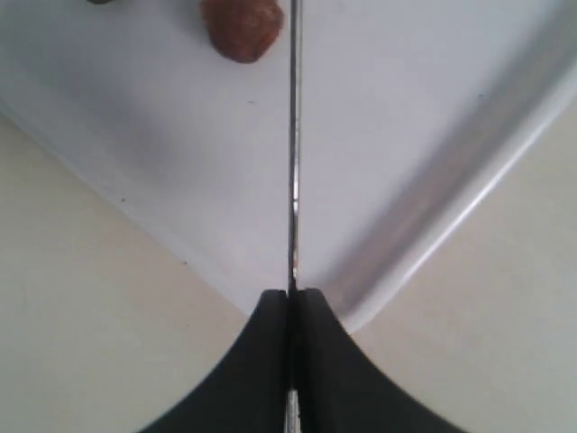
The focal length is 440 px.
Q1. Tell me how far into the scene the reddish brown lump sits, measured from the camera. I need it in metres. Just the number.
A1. 0.13

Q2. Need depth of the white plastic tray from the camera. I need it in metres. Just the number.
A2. 0.15

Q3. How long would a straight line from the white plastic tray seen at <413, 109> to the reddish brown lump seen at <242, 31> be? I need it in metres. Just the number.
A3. 0.06

